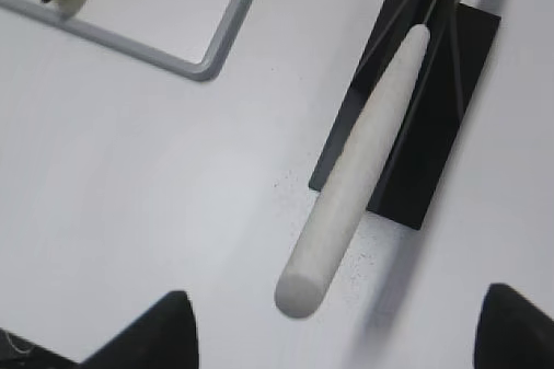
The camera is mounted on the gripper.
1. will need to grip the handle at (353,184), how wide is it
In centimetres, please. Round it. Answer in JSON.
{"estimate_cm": 2}
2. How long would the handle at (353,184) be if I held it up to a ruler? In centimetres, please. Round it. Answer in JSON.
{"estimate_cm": 13}
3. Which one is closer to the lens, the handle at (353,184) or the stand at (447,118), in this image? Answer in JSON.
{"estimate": "handle"}
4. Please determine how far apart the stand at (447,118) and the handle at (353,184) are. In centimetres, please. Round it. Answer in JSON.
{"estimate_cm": 17}
